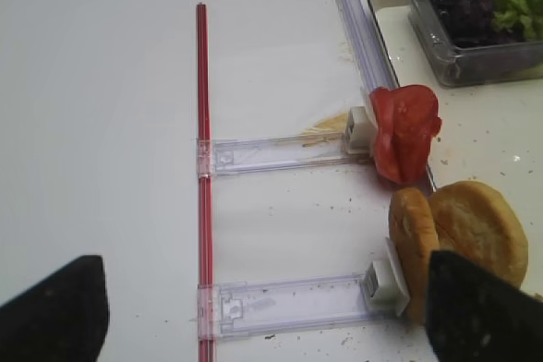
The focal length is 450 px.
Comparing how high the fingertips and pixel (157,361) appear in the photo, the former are higher.
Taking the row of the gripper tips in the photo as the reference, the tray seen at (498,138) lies above it.
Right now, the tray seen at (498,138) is 35.8 cm from the gripper tips.
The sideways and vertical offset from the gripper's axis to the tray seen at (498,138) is 21.0 cm to the right and 4.4 cm down.
